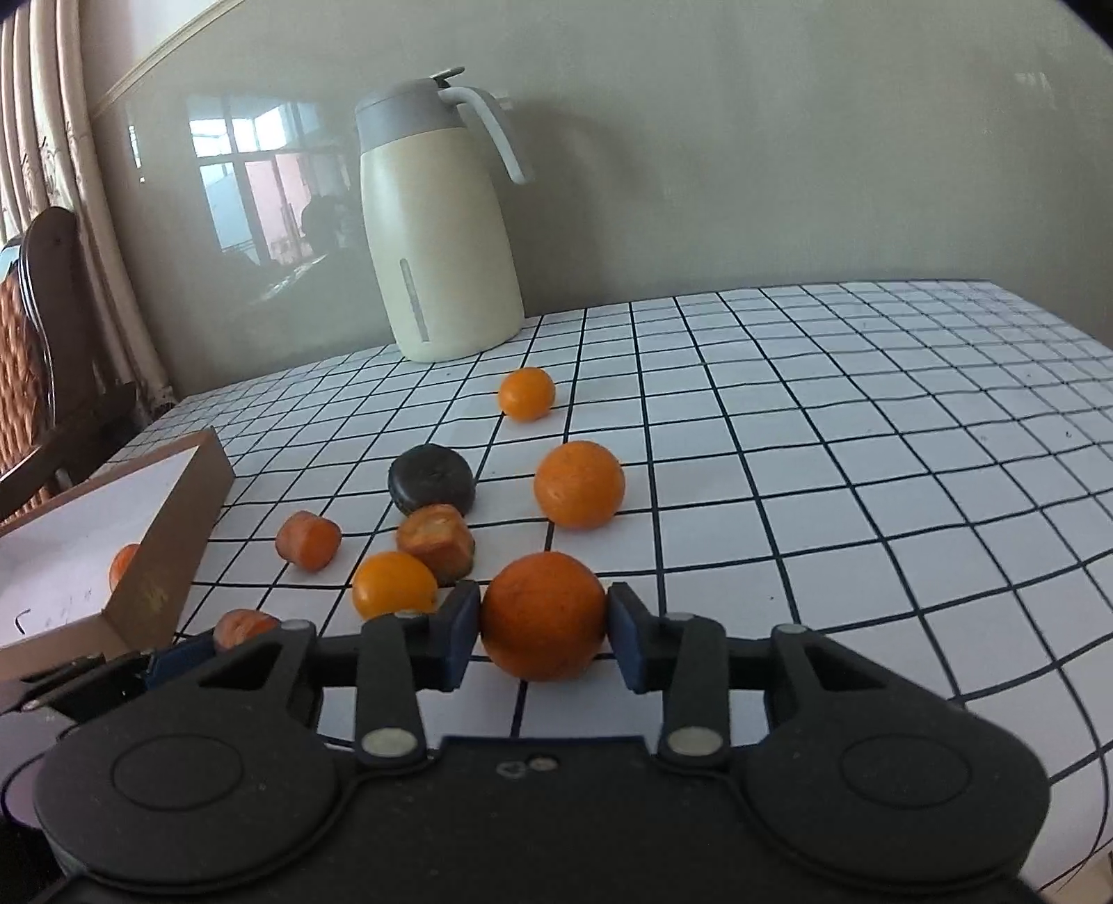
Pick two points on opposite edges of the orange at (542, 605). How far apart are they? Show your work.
True size ≈ 3.4 cm
Endpoints: (542, 551), (542, 681)
Size in the image = 681 - 551 = 130 px
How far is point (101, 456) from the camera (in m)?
0.57
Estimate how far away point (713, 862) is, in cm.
3.8
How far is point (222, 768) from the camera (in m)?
0.04
